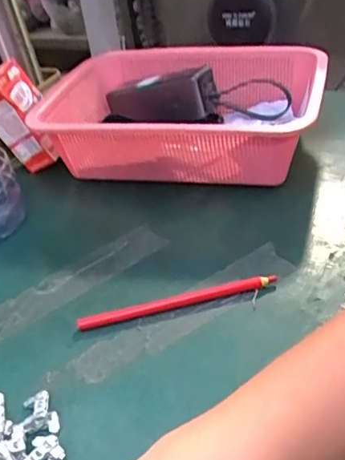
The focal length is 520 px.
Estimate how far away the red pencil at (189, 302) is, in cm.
42.8
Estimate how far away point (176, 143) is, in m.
0.56
